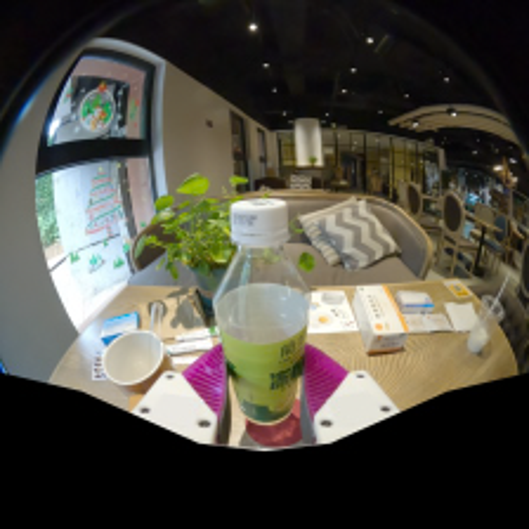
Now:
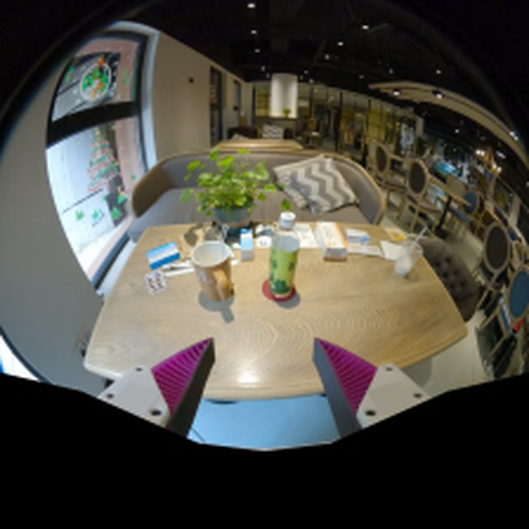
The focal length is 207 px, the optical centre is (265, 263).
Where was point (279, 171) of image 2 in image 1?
[306, 220]
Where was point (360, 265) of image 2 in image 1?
[424, 354]
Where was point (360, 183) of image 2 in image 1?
[400, 227]
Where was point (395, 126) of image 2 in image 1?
[419, 164]
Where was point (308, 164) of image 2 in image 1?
[338, 209]
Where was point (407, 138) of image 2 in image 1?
[431, 175]
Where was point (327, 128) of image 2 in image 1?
[354, 177]
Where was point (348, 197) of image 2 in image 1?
[388, 246]
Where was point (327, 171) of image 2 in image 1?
[361, 216]
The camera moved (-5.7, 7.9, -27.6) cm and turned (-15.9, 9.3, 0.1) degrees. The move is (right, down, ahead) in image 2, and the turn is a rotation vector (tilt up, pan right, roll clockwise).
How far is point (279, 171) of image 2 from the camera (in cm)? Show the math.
In image 1: (306, 220)
Lens distortion: too large to triangulate
Depth by eye ≈ 146.0 cm
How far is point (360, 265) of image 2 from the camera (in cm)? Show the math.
In image 1: (424, 354)
Lens distortion: too large to triangulate
Depth by eye ≈ 62.8 cm
